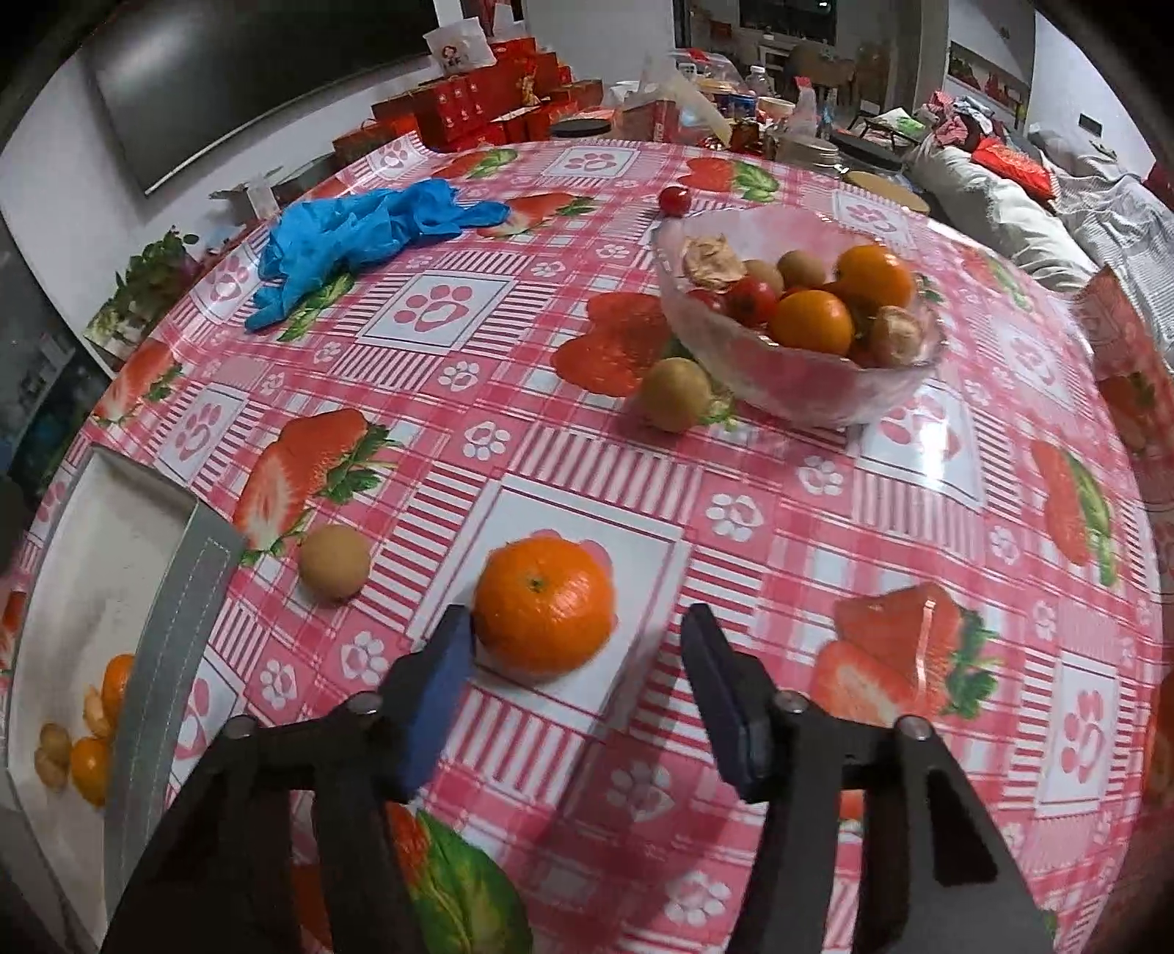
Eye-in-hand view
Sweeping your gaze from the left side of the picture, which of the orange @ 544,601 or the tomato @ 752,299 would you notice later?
The tomato.
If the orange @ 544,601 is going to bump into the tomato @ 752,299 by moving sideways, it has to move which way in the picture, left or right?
Right.
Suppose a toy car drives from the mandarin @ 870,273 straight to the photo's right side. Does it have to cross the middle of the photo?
No.
